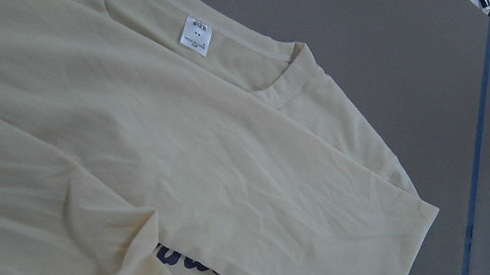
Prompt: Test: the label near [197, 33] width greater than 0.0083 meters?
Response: yes

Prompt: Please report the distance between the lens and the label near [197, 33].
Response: 0.304 meters

